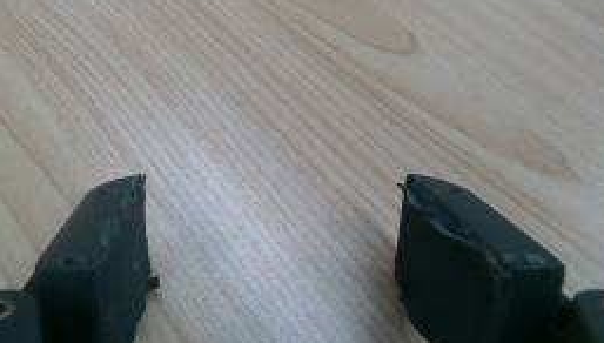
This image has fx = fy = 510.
Input: Straight-line distance, the spot at pixel (125,19) to the spot at pixel (588,163)?
A. 23 mm
B. 40 mm
C. 127 mm
D. 72 mm
Output: C
Input: Estimate the camera's range to the spot at pixel (588,163).
A. 63 mm
B. 134 mm
Output: B
Input: If you measured from the camera, would the spot at pixel (175,62) or the spot at pixel (327,254) be closer?
A. the spot at pixel (327,254)
B. the spot at pixel (175,62)
Output: A
Input: which of the spot at pixel (344,163) and the spot at pixel (595,52) does the camera see from farther away
A. the spot at pixel (595,52)
B. the spot at pixel (344,163)
Output: A
